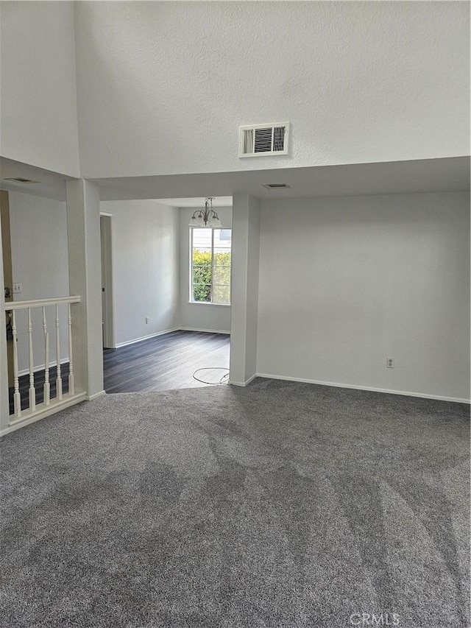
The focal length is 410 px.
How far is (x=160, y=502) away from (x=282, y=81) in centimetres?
297

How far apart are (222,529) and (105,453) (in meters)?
1.20

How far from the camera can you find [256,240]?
4.63 metres

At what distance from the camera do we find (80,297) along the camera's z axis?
3959 mm

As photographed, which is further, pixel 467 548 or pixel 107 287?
pixel 107 287

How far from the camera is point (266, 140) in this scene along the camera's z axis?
3129 mm

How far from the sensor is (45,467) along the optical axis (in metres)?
2.74

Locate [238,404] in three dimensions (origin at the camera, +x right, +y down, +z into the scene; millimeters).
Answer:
(25, 873, 3984)

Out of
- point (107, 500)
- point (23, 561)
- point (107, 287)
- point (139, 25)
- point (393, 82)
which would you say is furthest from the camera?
point (107, 287)

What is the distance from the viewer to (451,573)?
1853 mm

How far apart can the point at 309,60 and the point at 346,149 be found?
686 mm

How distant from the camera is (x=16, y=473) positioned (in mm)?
2656

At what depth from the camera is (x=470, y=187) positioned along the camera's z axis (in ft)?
12.4

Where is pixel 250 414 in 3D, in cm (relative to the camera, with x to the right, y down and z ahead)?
(14, 91, 372)

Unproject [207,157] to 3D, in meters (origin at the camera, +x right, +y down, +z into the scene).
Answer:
(-0.22, -1.26, 3.33)

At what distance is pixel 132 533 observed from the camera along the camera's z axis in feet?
6.84

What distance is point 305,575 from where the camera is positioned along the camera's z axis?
1828 mm

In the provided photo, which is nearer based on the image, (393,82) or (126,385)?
(393,82)

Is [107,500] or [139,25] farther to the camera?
[139,25]

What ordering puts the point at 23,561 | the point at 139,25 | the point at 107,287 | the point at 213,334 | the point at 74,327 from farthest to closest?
the point at 213,334 → the point at 107,287 → the point at 74,327 → the point at 139,25 → the point at 23,561

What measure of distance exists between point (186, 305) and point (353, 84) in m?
6.11

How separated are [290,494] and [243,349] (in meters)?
2.20

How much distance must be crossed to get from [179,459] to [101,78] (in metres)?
3.17
